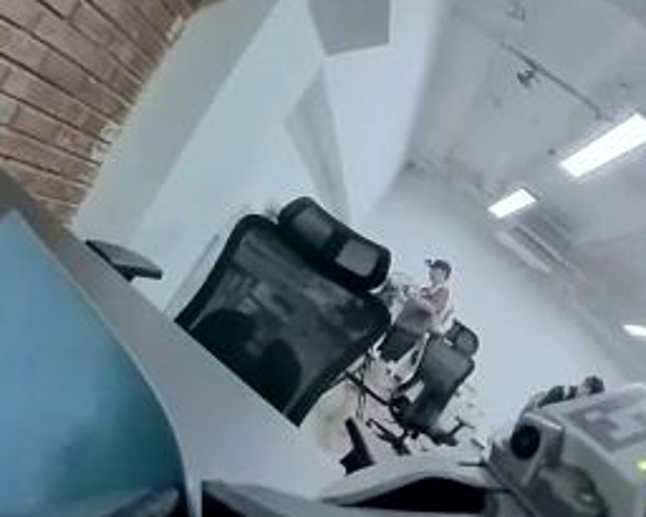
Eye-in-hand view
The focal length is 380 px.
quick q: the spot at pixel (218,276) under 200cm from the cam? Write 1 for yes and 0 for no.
1
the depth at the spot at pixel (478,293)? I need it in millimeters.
approximately 5204mm
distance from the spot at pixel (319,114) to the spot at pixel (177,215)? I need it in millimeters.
approximately 1095mm
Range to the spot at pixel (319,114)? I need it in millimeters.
approximately 1862mm
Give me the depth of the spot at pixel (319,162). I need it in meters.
approximately 2.709m
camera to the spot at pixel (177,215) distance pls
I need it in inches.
approximately 39.9in
